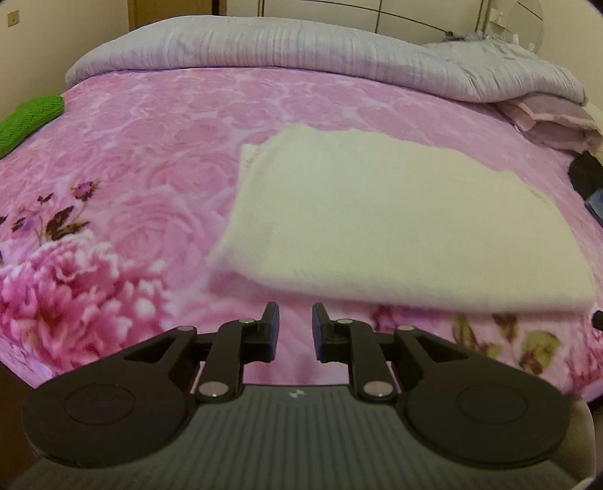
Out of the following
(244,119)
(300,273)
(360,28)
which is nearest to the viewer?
(300,273)

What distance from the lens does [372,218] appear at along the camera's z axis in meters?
0.272

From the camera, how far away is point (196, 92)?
1.768 feet

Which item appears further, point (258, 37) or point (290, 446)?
point (258, 37)

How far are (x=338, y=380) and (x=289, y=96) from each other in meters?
0.547

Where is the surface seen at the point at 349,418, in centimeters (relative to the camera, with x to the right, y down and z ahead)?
(1.2, 3.7, 5.3)

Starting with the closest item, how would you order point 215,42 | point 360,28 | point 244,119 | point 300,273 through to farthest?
point 300,273
point 244,119
point 215,42
point 360,28

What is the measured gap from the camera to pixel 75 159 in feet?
1.084

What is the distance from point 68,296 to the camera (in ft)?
0.613

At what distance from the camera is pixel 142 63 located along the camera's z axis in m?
0.646

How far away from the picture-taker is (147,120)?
0.432 metres

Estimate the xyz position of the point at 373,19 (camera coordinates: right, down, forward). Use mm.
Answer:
(562, -1639, 1496)

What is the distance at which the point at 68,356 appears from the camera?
0.159 m

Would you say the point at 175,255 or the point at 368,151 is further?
the point at 368,151

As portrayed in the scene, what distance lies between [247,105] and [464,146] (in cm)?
45.5

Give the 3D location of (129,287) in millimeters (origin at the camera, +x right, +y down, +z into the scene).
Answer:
(-138, 33, 206)

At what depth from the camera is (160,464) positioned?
0.036 meters

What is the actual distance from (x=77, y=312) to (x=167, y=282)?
8.8 centimetres

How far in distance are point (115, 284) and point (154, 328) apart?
5.8cm

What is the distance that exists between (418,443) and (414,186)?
12.74 inches

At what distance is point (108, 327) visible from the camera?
0.591 feet

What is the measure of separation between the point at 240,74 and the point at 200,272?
0.622 meters

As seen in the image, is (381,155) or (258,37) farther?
(258,37)
